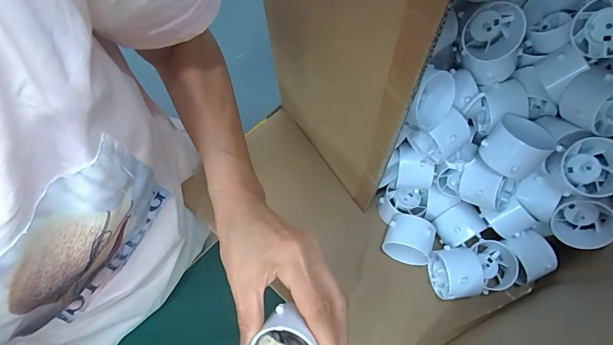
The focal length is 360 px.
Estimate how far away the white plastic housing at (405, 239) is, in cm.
38.2
